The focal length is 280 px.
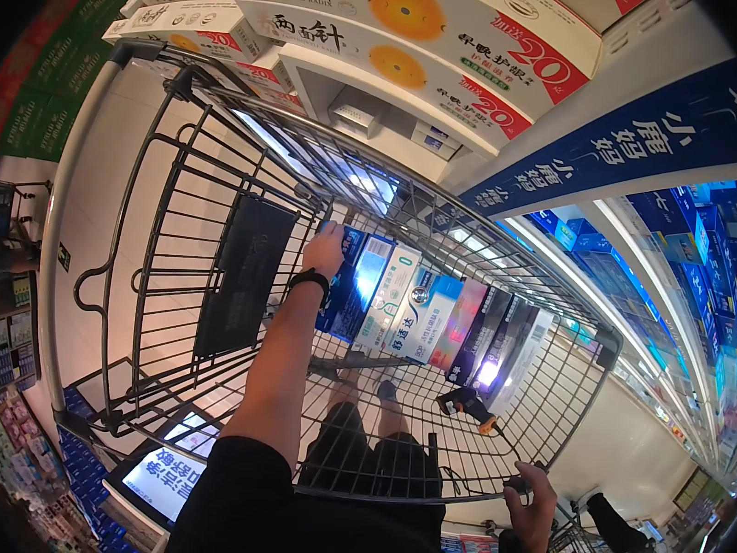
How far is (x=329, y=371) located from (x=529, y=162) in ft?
2.064

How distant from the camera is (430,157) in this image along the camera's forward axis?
0.350m

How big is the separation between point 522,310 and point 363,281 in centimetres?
34.5

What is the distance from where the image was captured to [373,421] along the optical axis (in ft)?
3.177

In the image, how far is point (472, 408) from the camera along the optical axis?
56.5 centimetres

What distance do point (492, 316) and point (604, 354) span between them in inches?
9.86

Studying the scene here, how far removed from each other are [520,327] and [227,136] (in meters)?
1.318

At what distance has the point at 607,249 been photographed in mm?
334

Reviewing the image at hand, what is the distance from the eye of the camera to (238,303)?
434 millimetres

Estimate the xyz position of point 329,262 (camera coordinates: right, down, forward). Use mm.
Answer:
(-66, -24, 484)

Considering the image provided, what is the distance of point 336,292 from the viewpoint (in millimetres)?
582

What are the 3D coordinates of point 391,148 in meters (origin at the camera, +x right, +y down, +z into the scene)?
(0.029, -0.167, 0.342)

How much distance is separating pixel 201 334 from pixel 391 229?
0.472 metres

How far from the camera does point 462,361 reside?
21.83 inches

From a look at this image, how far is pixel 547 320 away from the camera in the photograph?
19.48 inches

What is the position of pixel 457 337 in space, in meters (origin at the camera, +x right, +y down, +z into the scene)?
(0.186, 0.125, 0.559)

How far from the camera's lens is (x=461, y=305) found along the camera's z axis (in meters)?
0.560

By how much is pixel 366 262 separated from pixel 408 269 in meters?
0.086
